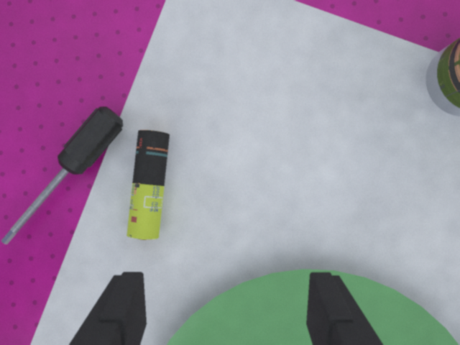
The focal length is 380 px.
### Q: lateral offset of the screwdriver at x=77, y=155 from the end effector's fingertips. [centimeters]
left: 9.7

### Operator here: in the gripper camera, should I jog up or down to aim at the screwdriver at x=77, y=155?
up

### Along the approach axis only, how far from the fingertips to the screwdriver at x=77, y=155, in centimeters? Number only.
12.9

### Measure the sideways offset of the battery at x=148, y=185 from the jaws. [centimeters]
left: 5.0

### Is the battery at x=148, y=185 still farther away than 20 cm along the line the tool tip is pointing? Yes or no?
no

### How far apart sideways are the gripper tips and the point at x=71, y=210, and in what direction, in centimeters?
left: 10.8

